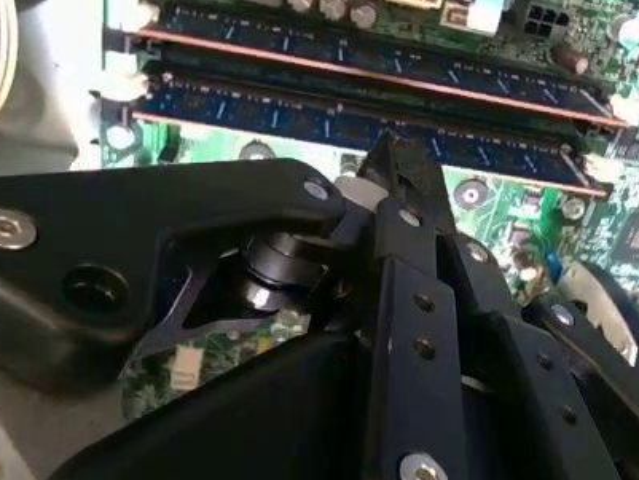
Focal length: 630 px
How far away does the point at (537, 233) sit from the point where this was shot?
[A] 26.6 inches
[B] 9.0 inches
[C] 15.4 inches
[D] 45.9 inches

B

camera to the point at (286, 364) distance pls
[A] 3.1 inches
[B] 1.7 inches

A

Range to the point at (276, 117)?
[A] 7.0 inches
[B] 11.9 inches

A

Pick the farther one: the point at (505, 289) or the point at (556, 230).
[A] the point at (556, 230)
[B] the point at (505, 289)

A

